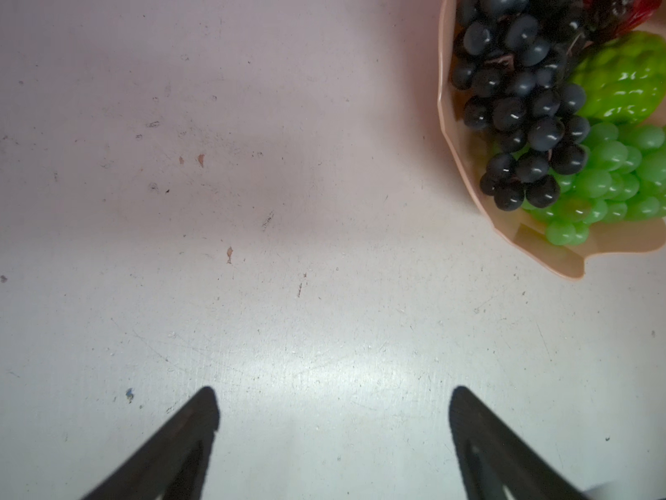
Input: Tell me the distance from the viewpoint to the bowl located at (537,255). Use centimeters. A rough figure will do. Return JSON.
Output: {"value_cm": 19}
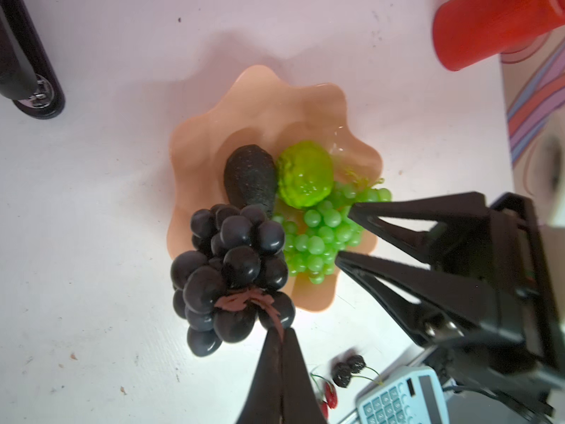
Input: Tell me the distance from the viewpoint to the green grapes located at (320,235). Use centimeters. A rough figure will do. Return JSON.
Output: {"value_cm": 26}
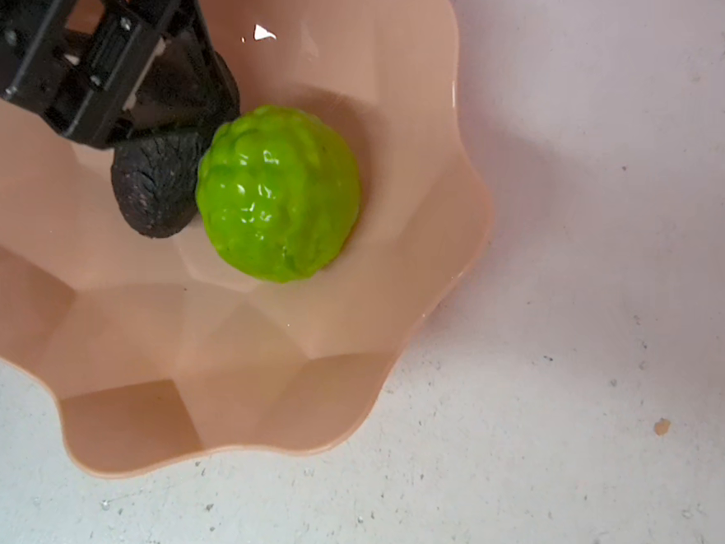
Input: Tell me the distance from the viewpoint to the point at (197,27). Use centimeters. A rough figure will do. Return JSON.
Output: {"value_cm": 21}
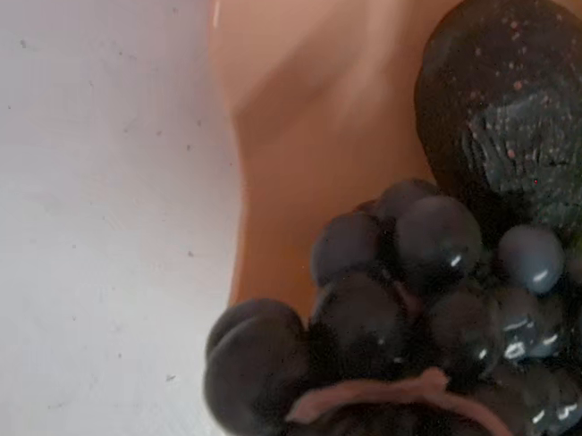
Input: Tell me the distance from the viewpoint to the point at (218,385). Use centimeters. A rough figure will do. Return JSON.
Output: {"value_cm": 11}
